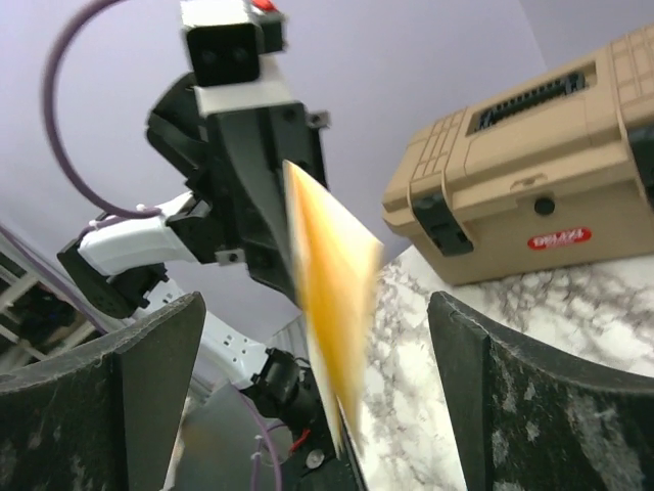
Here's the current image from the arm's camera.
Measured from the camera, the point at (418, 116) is 82.7 cm away.
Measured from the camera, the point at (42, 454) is 6.7 cm away.
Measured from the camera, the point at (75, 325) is 228.2 cm away.
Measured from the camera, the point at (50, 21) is 62.0 cm away.
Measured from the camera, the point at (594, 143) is 43.7 cm away.
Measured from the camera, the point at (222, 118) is 22.6 cm away.
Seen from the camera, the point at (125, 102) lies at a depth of 68.9 cm.
